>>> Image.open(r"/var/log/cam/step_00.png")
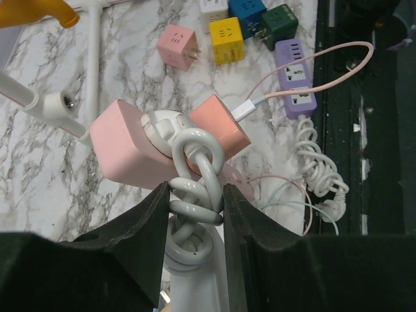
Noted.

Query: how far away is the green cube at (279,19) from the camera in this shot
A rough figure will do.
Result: Approximately 483 millimeters.
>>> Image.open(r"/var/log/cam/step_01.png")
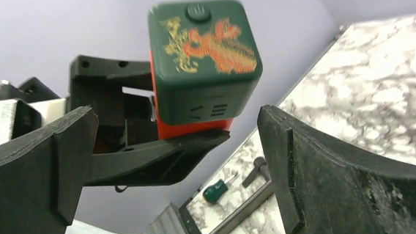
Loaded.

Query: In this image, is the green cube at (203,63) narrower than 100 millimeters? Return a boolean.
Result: True
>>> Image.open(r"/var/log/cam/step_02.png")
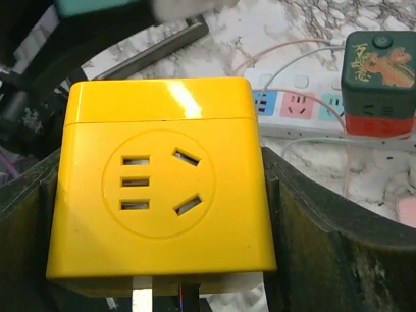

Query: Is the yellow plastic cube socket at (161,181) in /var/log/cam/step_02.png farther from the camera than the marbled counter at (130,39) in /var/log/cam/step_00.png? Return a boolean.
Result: False
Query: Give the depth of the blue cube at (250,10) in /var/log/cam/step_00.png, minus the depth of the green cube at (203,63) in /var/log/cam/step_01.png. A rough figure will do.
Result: 351 millimeters.
